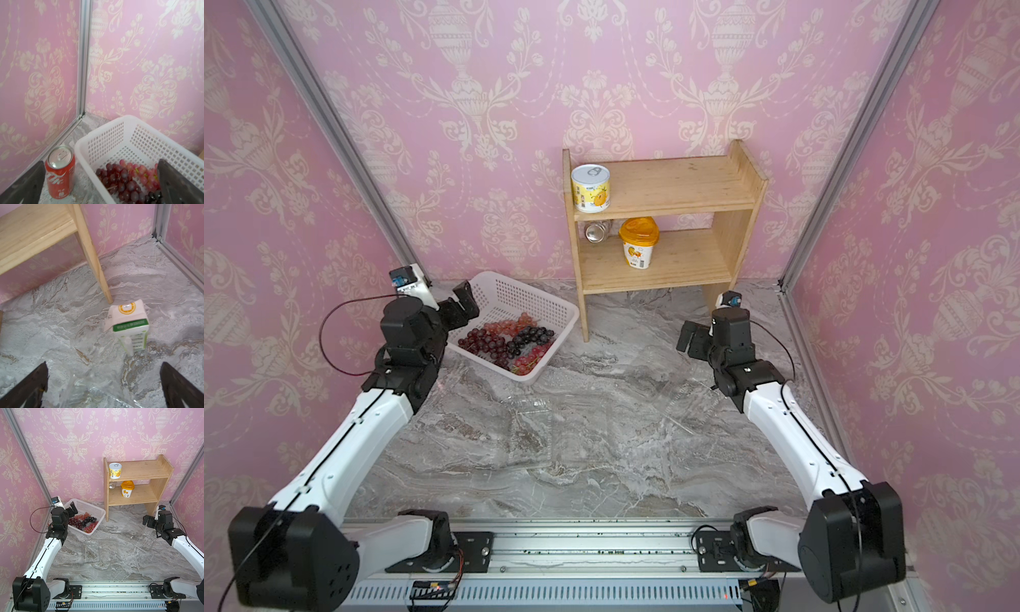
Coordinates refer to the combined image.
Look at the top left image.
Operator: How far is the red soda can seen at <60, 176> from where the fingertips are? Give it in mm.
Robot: 190 millimetres
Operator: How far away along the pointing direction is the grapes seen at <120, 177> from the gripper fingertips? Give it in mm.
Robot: 113 millimetres
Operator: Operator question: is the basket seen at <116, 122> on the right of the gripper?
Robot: yes
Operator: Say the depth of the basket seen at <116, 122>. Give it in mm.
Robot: 403 millimetres
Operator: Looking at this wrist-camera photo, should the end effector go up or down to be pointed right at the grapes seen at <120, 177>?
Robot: down
